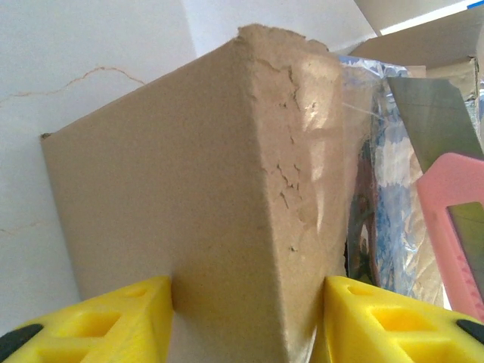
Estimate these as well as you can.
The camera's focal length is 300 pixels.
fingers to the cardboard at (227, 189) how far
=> around 0.04 meters
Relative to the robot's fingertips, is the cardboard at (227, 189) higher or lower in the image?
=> higher
